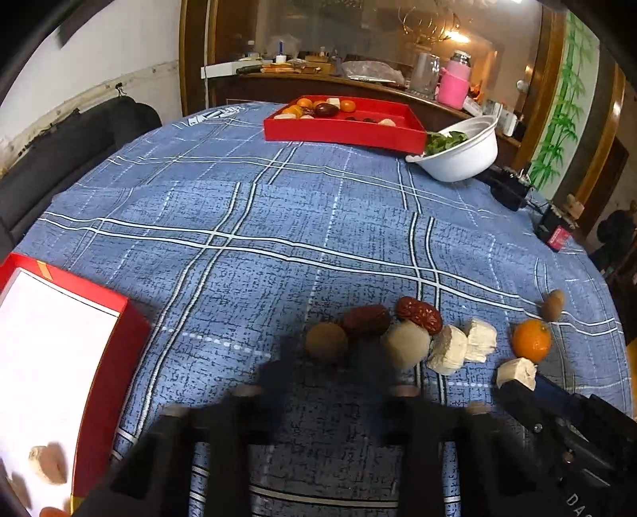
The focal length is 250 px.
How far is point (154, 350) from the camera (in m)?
0.112
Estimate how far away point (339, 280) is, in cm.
15.8
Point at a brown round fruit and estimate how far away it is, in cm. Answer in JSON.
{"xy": [327, 342], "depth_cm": 11.3}
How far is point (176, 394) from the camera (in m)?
0.100
